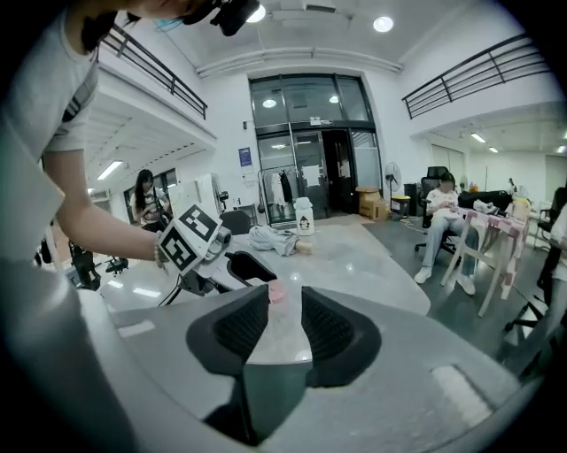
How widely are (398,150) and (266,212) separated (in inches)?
161.59

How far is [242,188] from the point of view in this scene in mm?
3166

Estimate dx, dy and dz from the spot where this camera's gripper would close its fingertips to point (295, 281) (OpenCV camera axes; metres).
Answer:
(0.039, 0.107, 0.225)

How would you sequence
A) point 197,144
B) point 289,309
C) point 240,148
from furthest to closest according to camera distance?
point 240,148 > point 197,144 > point 289,309

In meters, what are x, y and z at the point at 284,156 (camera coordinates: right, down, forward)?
(0.042, -1.683, 3.282)

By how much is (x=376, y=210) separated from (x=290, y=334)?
3.37m

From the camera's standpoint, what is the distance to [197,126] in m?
2.09

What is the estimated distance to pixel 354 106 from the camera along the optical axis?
9.597 ft

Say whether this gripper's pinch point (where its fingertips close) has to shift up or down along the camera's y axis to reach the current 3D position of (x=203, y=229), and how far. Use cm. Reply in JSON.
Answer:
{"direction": "up", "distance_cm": 4.0}

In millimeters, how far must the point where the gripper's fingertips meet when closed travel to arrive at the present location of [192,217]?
150

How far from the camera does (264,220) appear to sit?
11.053 feet

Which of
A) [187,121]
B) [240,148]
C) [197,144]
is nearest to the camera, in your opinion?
[187,121]

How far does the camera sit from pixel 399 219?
257.1cm

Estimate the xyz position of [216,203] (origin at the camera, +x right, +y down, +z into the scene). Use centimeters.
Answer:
(-155.0, -41.3, 291.8)

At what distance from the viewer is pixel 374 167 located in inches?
130.04

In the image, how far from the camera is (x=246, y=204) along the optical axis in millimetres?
3239

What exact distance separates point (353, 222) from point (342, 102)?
3.44 metres

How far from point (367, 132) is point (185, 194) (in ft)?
17.07

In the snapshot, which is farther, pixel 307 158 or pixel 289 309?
pixel 307 158

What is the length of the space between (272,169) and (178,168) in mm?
2610

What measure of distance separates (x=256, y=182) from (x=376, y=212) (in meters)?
2.94

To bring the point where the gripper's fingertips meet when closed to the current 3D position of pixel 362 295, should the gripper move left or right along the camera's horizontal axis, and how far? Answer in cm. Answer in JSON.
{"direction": "right", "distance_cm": 17.7}

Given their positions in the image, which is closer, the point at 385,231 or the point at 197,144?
the point at 385,231

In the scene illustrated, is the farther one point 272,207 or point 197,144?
point 272,207

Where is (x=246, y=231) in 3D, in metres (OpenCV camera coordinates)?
(-0.466, 0.135, 1.671)

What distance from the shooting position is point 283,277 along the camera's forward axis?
35.7cm

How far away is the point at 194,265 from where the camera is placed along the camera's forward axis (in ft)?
0.50
